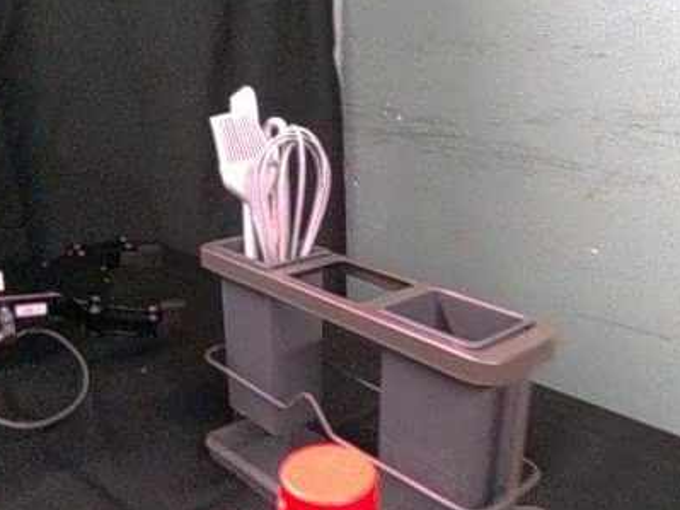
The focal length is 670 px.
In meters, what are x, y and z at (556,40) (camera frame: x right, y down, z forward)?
(0.260, -0.258, 0.821)

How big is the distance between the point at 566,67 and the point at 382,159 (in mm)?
318

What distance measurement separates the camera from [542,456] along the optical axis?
0.499 metres

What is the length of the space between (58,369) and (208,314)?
17.9 centimetres

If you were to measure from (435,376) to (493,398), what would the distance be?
0.029 meters

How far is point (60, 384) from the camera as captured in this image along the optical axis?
0.588 metres

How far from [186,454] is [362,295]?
2.187 ft

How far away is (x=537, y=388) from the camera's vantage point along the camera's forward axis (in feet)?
1.963

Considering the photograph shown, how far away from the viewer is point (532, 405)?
1.877ft

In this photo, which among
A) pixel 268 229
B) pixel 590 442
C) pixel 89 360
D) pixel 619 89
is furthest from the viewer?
pixel 619 89

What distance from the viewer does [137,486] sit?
1.509 ft

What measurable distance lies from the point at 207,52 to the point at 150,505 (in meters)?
0.713

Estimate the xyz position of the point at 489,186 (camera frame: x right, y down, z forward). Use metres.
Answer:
(0.205, -0.093, 0.928)

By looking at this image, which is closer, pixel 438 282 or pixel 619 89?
pixel 619 89

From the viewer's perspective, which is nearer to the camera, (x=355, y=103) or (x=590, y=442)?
(x=590, y=442)

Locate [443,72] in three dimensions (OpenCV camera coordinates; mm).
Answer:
(143, -251, 938)

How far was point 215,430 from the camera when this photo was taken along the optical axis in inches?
20.63

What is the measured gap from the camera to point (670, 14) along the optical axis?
730mm

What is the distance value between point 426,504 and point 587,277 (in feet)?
1.933

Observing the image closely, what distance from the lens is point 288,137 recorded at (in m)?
0.406

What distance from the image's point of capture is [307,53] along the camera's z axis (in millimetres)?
1025

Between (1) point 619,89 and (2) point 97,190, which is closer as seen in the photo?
(1) point 619,89

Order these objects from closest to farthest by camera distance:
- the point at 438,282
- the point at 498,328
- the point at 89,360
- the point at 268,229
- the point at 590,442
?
the point at 498,328 < the point at 268,229 < the point at 590,442 < the point at 89,360 < the point at 438,282
